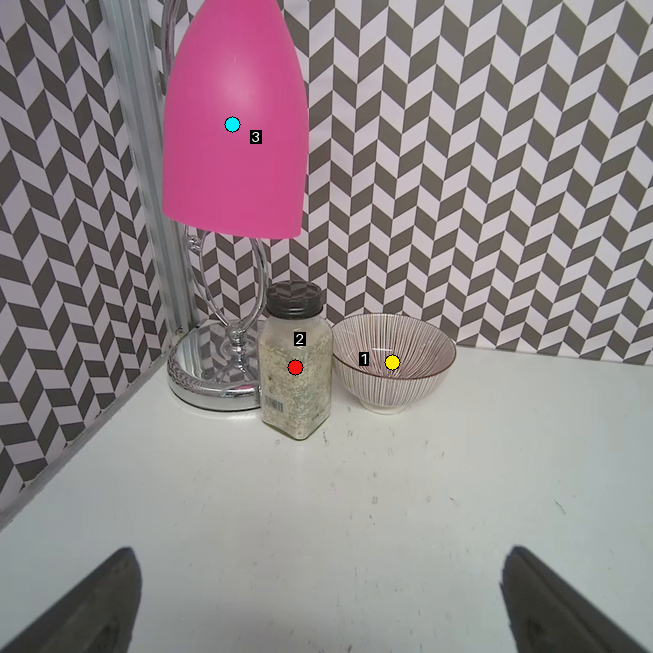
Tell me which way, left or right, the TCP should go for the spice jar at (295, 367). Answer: left
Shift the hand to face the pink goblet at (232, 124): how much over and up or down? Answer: 37 millimeters left, 104 millimeters up
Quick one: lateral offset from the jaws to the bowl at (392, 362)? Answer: 83 millimeters right
